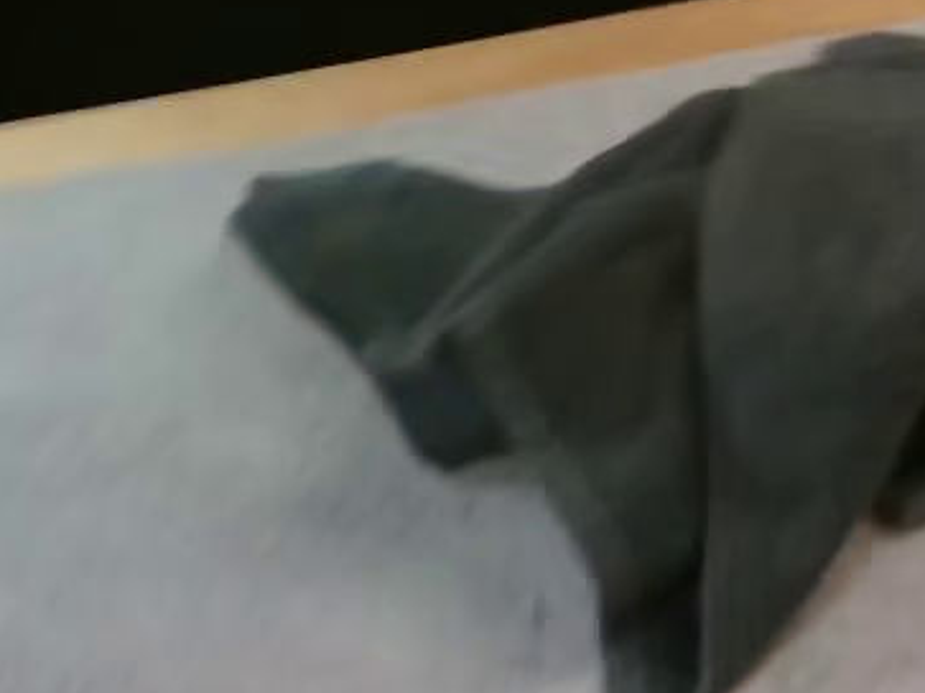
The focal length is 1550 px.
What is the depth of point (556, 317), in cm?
47.5
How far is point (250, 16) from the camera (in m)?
1.033
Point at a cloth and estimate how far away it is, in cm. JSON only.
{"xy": [747, 335], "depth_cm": 44.8}
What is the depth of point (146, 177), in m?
0.716
